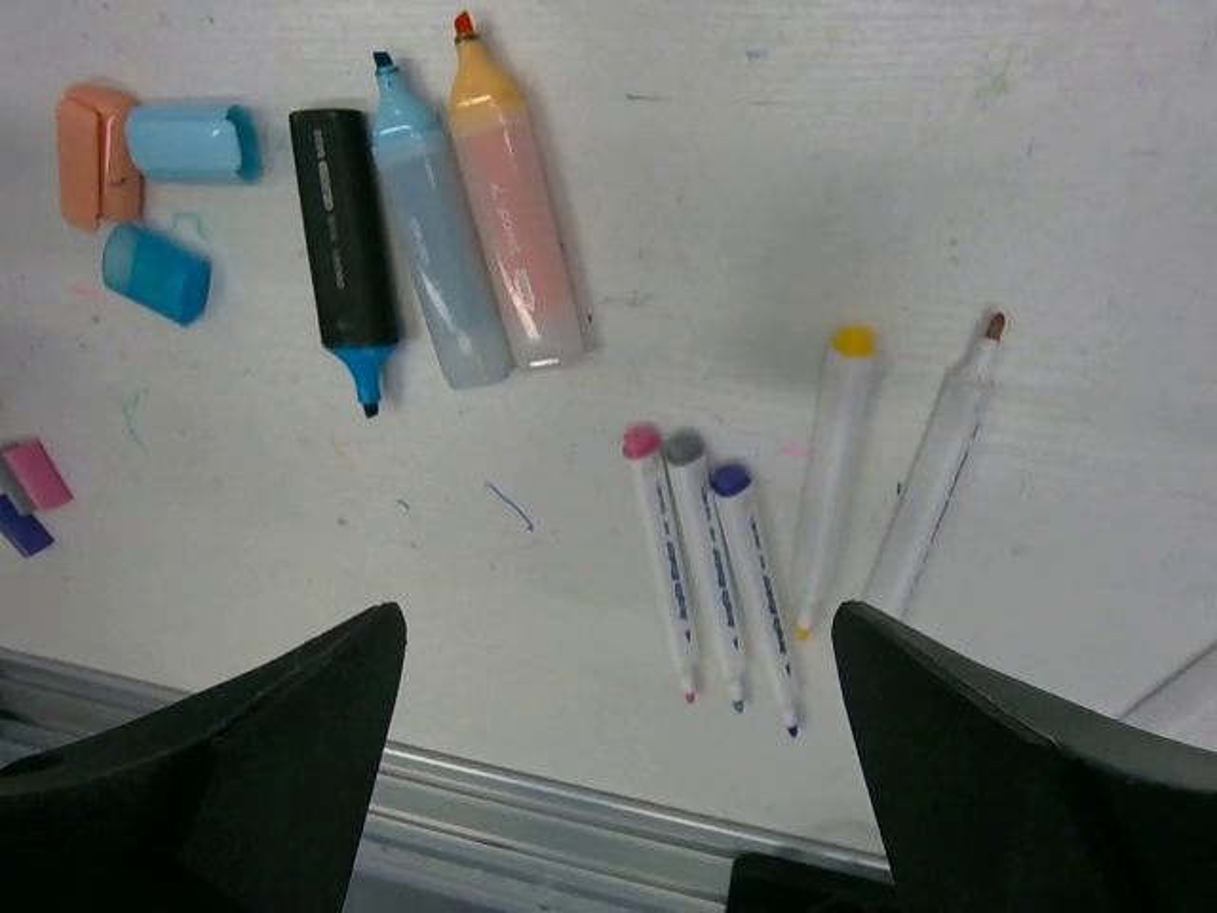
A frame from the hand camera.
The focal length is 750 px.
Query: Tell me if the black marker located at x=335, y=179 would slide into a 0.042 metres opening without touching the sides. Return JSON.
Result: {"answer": true}
